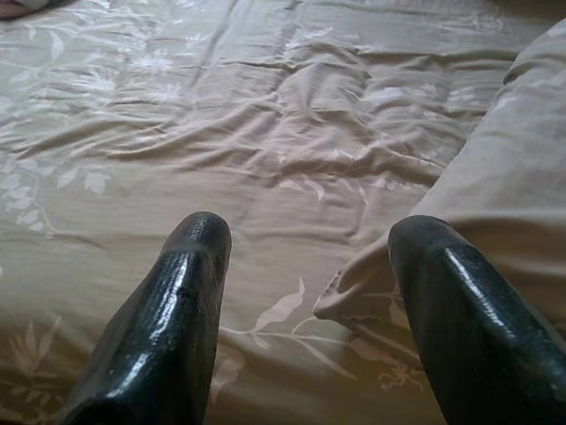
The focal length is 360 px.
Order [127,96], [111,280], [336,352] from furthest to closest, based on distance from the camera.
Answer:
[127,96] > [111,280] > [336,352]

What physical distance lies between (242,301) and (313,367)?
0.306ft

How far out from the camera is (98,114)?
55.1 centimetres

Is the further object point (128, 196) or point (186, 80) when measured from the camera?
point (186, 80)

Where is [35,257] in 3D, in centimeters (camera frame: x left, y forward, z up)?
(27.6, 39.4, -4.9)

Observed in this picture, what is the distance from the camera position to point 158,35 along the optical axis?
715mm

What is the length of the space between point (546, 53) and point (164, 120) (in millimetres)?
556

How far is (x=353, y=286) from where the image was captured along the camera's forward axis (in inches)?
12.30

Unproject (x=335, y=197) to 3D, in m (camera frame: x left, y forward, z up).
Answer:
(-0.065, 0.452, 0.020)

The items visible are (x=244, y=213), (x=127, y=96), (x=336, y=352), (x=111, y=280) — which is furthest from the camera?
(x=127, y=96)

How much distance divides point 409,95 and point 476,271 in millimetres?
592

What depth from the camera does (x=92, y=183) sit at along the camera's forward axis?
0.462 m

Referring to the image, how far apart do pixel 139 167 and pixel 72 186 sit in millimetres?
86

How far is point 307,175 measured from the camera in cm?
47.4

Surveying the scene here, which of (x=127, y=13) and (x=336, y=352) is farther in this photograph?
(x=127, y=13)

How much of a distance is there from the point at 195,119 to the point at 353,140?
0.796ft

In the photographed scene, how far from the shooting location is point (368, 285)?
314 millimetres

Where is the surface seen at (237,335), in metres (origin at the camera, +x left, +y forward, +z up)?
(0.045, 0.343, -0.117)

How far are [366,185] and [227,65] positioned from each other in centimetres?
36.1

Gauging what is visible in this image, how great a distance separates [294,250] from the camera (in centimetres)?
40.3

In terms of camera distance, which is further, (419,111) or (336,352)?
(419,111)

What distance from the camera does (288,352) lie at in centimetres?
33.4

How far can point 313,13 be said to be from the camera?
77.0 centimetres
